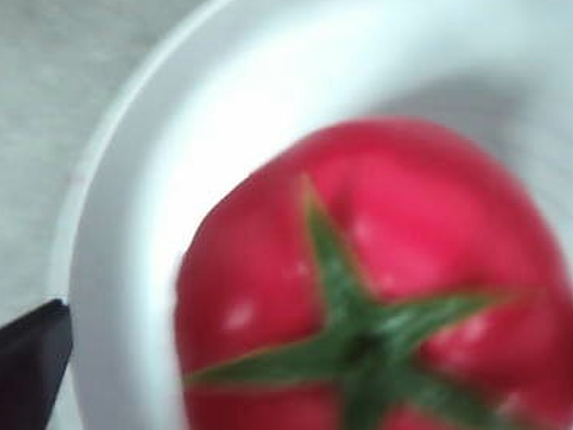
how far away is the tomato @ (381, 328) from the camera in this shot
roughly 10.0 cm
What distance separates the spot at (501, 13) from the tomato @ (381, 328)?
roughly 8.8 cm
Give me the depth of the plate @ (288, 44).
roughly 16.2 cm
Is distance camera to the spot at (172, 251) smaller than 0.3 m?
yes
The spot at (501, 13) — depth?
roughly 15.3 cm
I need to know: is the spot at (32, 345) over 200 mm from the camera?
no
